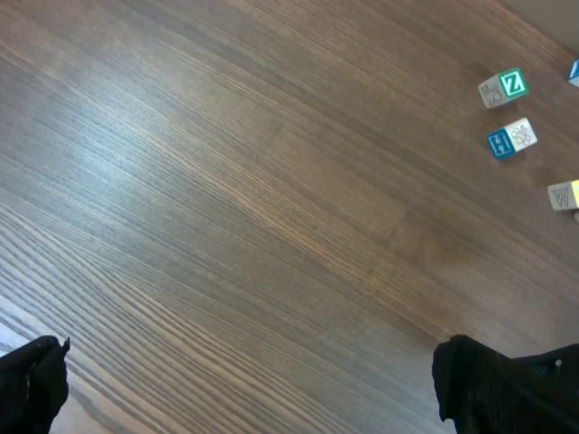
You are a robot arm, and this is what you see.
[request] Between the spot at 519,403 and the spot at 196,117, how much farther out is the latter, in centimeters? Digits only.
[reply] 32.6
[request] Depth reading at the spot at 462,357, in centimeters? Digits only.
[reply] 9.3
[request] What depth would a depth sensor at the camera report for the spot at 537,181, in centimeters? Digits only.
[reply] 48.0
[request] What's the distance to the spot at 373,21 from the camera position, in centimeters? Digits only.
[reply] 45.7
